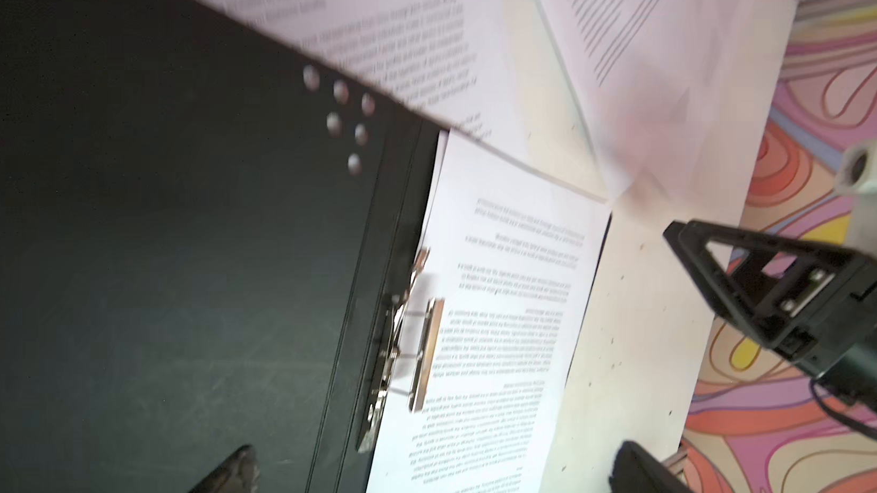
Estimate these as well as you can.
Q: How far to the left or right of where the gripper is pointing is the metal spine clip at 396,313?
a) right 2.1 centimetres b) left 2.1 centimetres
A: b
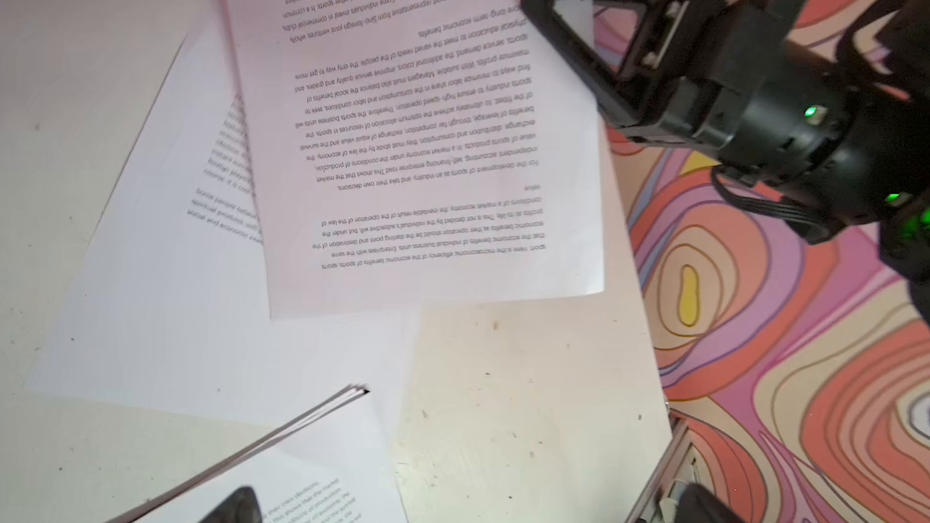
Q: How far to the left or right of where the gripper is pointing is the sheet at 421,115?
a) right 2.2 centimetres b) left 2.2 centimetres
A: b
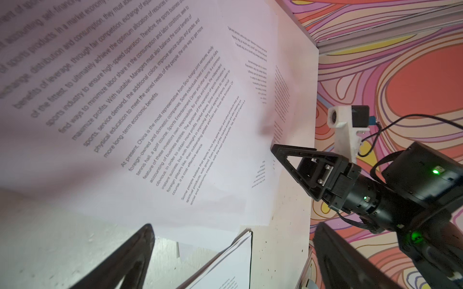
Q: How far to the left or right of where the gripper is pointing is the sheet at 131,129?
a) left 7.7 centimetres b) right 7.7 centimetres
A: a
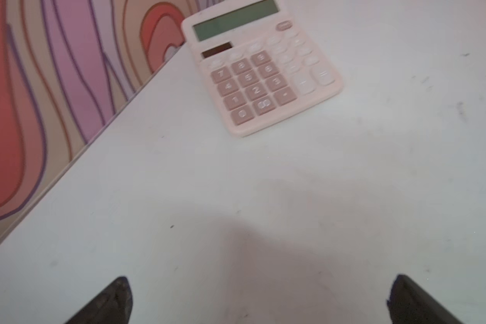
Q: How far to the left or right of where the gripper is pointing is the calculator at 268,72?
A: Right 1.3 centimetres.
